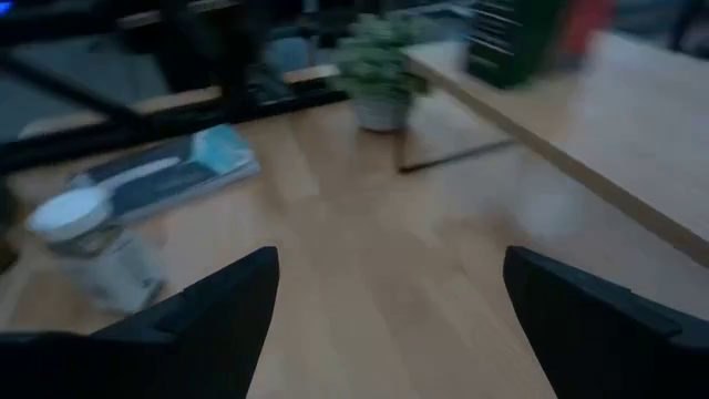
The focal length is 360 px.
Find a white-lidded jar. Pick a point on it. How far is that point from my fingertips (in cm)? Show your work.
Where the fingertips would meet: at (391, 262), depth: about 10.9 cm
White-lidded jar: at (106, 261), depth: about 26.7 cm
Ahead = object depth - fingertip depth = 26.7 - 10.9 = 15.8 cm
Right of the fingertips: about -19.9 cm
Down from the fingertips: about 2.7 cm
Total distance = sqrt(ahead^2 + right^2 + down^2) = sqrt(15.8^2 + (-19.9)^2 + 2.7^2) = 25.6 cm
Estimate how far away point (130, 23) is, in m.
0.330
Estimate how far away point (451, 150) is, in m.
0.476
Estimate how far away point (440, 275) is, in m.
0.320
